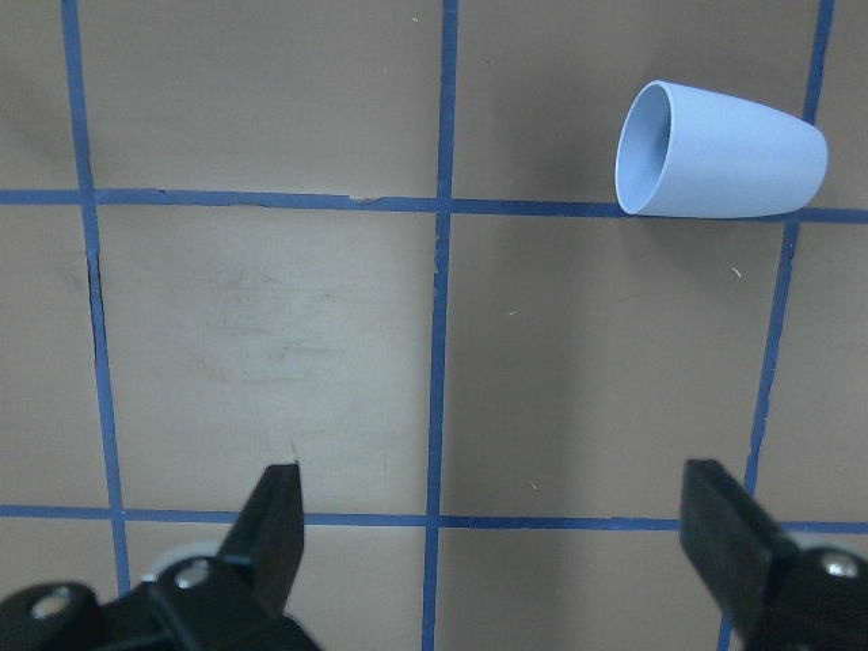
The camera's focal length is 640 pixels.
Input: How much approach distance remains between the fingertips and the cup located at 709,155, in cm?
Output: 21.3
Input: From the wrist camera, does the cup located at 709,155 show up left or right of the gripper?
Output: right
